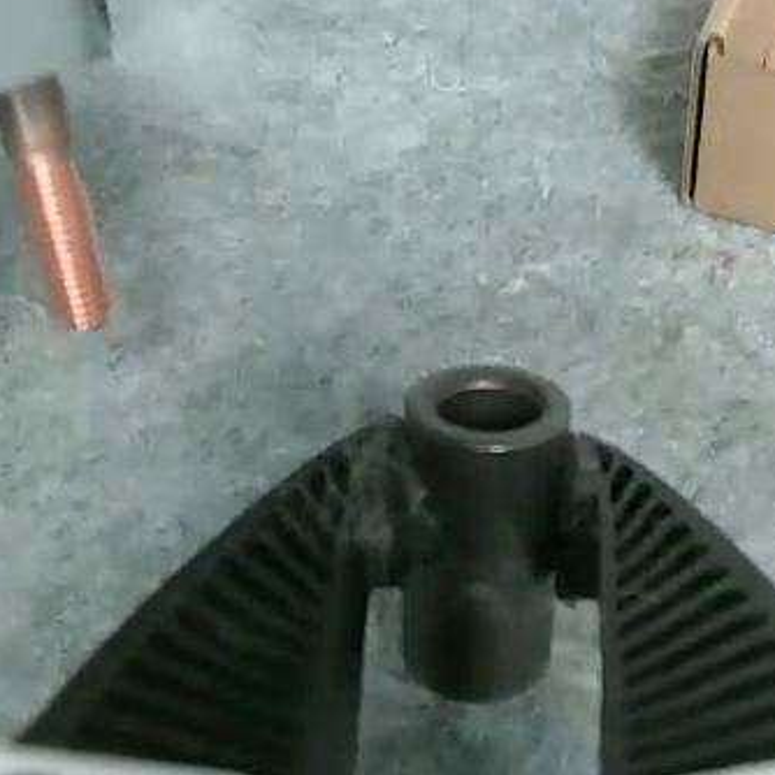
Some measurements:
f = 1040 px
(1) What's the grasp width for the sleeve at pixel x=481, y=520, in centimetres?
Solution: 1.6 centimeters
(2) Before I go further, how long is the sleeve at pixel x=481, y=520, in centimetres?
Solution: 3.8 centimeters
